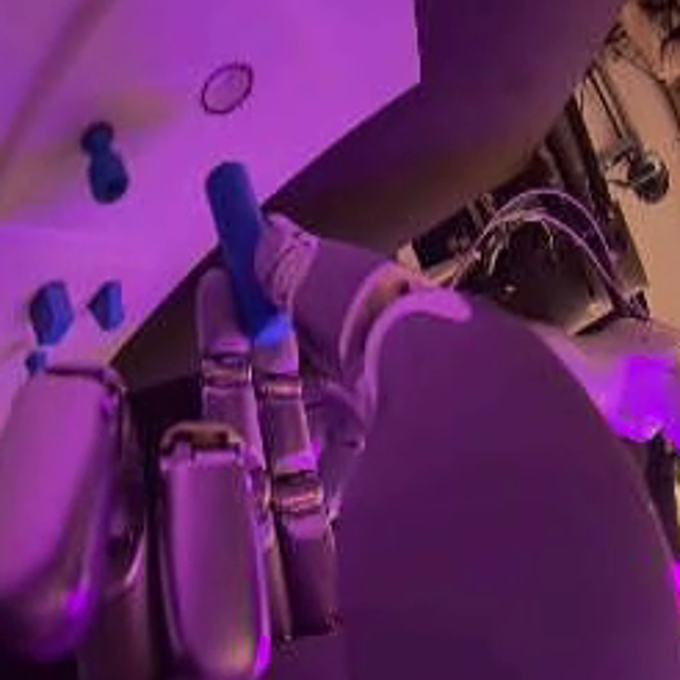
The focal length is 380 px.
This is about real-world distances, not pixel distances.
Between the spot at 269,42 and the spot at 570,136, the distance is 56.8cm.
From the viewpoint of this photo, the spot at 114,258 is 17.7cm away.
The nearer to the camera, of the spot at 573,316 and the spot at 432,114, is the spot at 432,114.
The range from the camera to the spot at 570,136 is 50.6cm.
